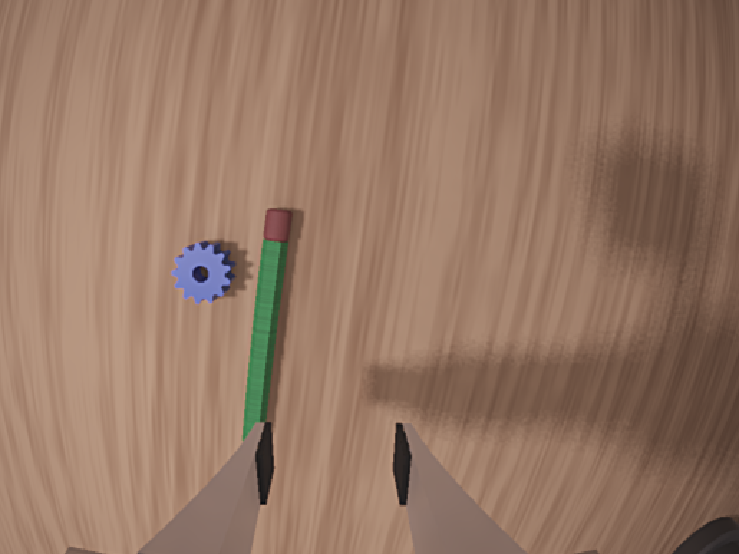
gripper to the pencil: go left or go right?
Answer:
Left.
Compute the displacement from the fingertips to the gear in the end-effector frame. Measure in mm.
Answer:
53 millimetres to the left, 44 millimetres up, 46 millimetres forward.
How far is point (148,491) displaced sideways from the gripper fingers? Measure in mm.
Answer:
94 millimetres to the left.
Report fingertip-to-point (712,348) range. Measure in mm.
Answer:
216 millimetres.
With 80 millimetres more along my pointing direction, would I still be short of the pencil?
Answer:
Nope.
